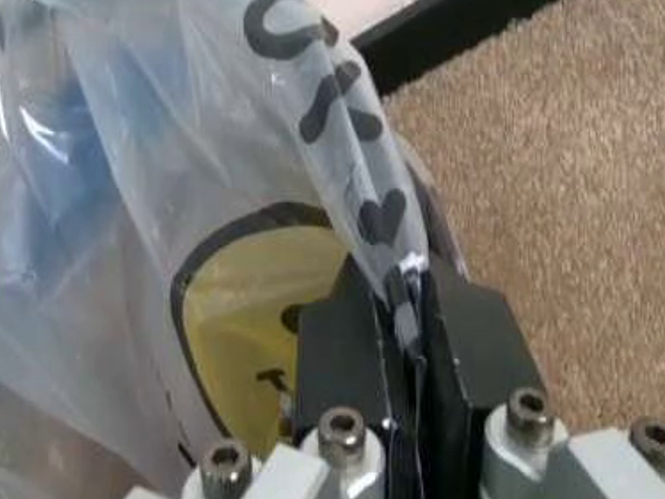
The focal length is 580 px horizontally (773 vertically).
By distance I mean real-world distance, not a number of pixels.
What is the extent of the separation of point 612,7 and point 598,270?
14.7 cm

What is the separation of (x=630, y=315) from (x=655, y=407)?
0.044 meters

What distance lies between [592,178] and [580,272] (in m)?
0.051

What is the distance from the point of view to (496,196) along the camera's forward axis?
40.9cm

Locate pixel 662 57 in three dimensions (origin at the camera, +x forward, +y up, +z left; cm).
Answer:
(38.3, 9.5, -21.7)

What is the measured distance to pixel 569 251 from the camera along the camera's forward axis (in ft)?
1.224

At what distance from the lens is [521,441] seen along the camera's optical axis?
0.086 metres

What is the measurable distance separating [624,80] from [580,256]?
0.099m

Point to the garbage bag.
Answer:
(84, 185)

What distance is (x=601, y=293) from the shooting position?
0.355 meters

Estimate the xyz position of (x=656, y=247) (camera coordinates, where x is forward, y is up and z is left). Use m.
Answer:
(0.350, 0.001, -0.196)

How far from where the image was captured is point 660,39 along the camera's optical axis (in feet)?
1.269

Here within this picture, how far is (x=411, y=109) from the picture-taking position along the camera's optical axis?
465mm

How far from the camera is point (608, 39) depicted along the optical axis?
1.324 feet

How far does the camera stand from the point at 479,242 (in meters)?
0.403
